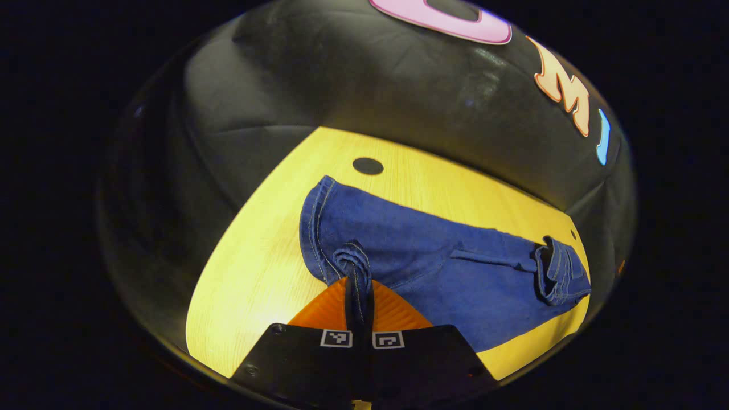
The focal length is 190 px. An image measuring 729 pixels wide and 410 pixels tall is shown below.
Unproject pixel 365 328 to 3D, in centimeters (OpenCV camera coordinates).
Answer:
(0.1, 6.9, 7.4)

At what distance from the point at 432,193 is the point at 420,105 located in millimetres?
198

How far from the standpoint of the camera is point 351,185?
0.28m

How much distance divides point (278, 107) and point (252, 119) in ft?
0.27

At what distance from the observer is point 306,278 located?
0.569 feet

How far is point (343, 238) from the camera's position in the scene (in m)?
0.21

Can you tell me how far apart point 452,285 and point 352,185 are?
21.7 cm

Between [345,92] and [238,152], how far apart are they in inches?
13.87

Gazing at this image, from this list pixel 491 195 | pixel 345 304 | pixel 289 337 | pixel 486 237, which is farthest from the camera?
pixel 491 195

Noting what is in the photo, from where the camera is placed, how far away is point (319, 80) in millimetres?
259

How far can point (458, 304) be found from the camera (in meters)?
0.17

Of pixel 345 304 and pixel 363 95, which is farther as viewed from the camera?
pixel 363 95

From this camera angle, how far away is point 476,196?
1.080ft

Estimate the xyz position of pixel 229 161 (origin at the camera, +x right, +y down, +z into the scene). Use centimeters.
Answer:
(-41.0, -16.3, 42.6)

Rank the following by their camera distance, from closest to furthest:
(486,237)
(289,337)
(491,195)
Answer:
(289,337) < (486,237) < (491,195)

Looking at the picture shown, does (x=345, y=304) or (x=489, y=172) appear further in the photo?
(x=489, y=172)

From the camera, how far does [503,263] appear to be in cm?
21.1

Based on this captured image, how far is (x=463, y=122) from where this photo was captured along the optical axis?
29.8 cm

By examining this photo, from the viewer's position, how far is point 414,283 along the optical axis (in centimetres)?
18.1

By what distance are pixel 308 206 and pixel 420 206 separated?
0.17 m

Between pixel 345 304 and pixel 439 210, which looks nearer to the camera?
pixel 345 304

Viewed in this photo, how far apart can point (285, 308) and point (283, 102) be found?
40.8 centimetres

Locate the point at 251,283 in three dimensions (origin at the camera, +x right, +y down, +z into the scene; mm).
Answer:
(-121, 92, 153)
